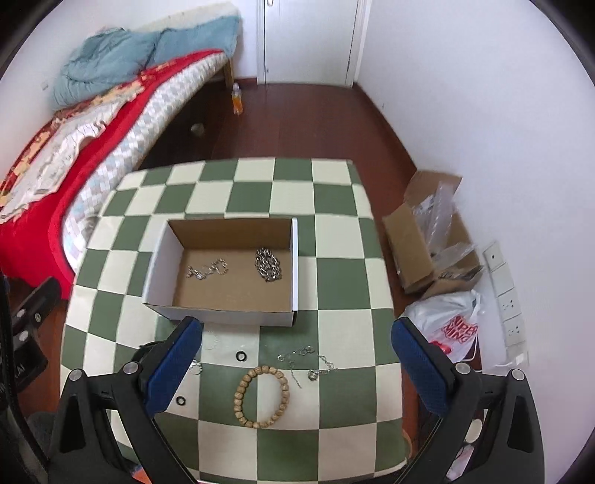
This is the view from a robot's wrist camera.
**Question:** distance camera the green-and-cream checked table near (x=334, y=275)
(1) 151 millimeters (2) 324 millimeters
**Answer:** (2)

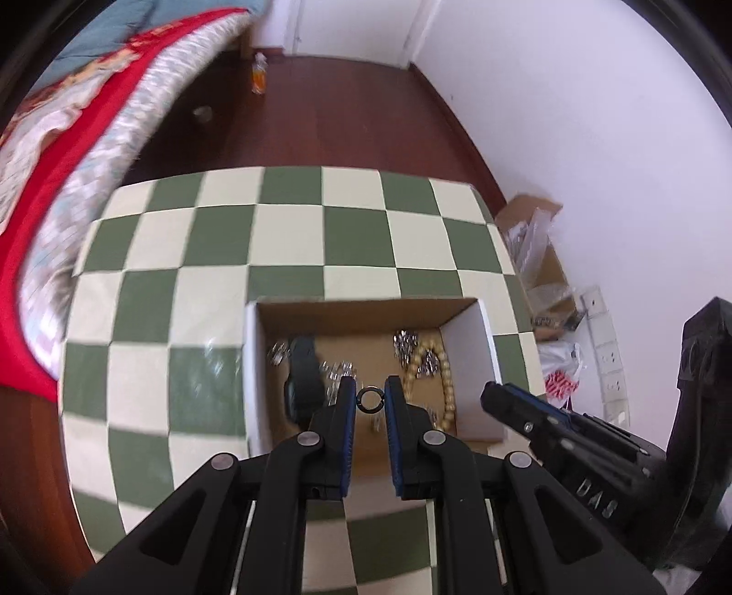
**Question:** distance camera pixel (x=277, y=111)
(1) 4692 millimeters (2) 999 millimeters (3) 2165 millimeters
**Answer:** (2)

